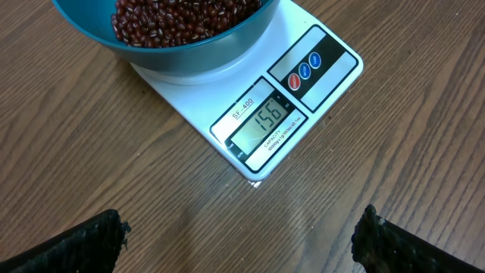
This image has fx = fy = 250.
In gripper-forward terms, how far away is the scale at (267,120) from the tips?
approximately 12.6 centimeters
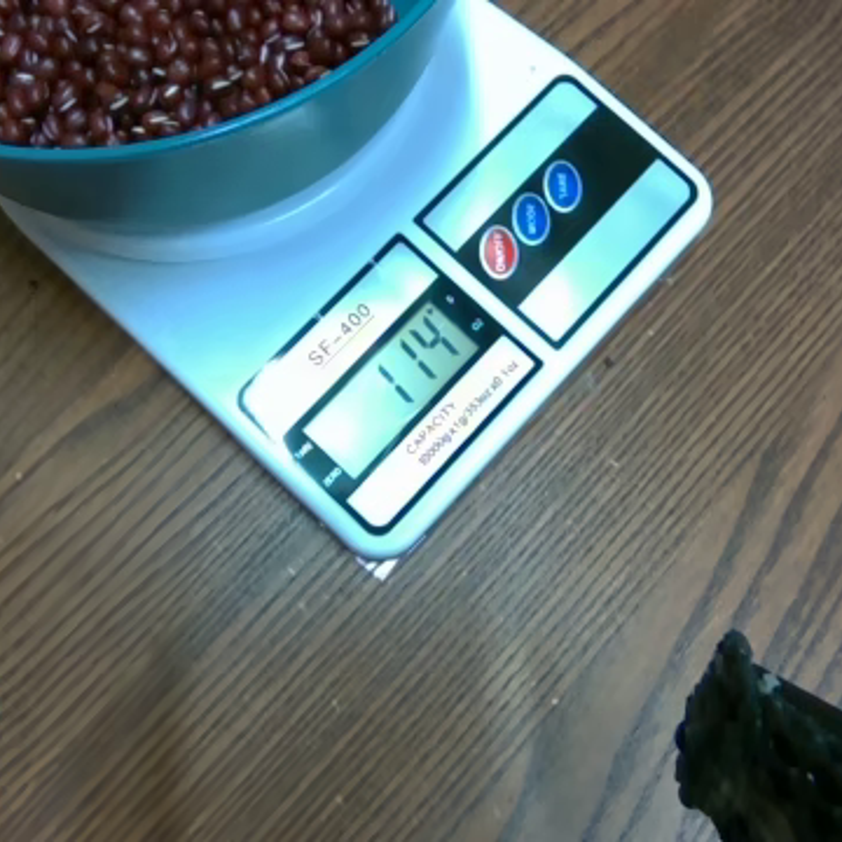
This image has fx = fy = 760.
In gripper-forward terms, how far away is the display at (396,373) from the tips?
approximately 12.6 centimeters
